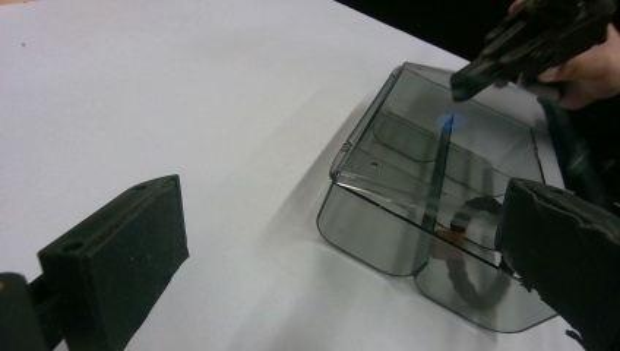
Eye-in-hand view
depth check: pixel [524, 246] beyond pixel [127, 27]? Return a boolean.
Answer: False
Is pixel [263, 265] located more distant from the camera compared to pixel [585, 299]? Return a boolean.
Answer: True
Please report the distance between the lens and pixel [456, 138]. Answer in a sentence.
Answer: That's 300mm.
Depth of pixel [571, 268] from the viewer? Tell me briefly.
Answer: Depth: 64mm.
